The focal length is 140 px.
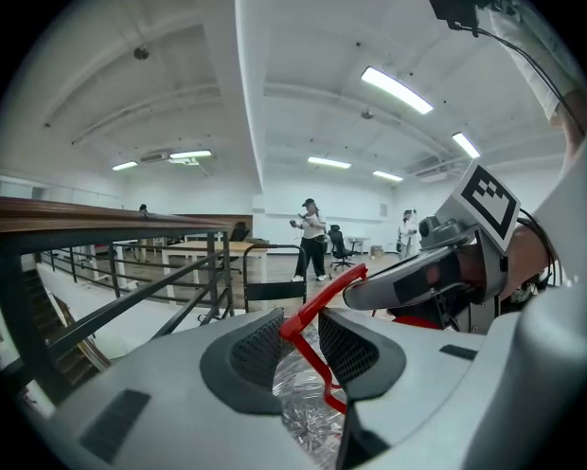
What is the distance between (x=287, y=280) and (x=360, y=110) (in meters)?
3.776

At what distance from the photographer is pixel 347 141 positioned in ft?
11.456

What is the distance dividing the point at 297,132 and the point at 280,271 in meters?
3.553

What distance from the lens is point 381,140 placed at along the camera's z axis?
10.438 ft

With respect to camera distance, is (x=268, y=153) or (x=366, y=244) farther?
(x=366, y=244)

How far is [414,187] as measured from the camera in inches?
183.75

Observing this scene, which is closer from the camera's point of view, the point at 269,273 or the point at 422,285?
the point at 422,285

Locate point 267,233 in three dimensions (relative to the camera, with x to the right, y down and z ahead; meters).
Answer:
(-0.914, -0.051, 5.004)

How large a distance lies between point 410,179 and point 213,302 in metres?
7.347

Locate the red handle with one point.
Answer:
(309,311)

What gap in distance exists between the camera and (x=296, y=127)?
310.4cm

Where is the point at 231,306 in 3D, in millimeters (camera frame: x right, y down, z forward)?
(-592, 674, 1221)

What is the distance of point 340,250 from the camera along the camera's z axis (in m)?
3.459

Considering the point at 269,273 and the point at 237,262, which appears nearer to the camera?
the point at 269,273

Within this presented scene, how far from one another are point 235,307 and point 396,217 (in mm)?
6966

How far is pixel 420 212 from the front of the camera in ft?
14.509

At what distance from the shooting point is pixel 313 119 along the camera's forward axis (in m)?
2.809

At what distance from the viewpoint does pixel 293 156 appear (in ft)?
14.450
